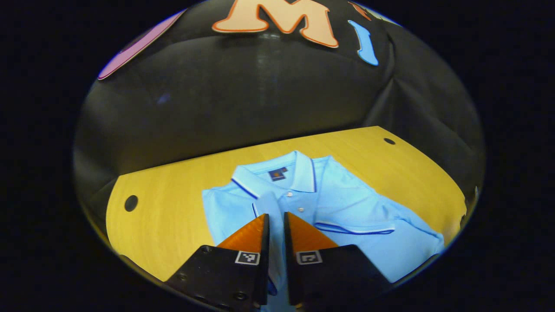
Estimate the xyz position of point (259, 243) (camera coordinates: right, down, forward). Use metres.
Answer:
(-0.013, 0.065, 0.077)

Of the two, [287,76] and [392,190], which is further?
[287,76]

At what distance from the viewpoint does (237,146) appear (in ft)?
1.06

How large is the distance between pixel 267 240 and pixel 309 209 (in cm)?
11.6

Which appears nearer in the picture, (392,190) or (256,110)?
(392,190)

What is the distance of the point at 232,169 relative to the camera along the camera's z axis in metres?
0.26

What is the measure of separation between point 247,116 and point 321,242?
0.28 m

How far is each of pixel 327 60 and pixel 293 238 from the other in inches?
16.14

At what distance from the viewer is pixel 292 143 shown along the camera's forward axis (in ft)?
1.14

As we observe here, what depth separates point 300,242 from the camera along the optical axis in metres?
0.08

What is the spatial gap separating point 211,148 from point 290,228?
27.0 cm

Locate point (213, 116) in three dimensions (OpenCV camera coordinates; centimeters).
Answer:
(-13.3, -9.9, 25.1)

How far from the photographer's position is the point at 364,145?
33.9cm

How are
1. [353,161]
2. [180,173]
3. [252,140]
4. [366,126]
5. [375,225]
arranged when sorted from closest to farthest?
[375,225]
[180,173]
[353,161]
[252,140]
[366,126]

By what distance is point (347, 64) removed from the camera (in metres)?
0.28

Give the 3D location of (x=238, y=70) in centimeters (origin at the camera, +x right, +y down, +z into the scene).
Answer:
(-7.6, -19.5, 20.8)

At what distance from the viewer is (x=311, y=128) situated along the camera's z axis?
37.6 centimetres

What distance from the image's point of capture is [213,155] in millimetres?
294

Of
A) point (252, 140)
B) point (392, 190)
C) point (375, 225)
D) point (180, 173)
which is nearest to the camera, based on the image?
point (375, 225)

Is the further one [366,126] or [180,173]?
[366,126]

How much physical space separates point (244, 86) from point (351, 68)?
0.33 meters

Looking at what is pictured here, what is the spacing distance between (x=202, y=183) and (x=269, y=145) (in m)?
0.19

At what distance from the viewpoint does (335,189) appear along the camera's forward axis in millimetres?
215
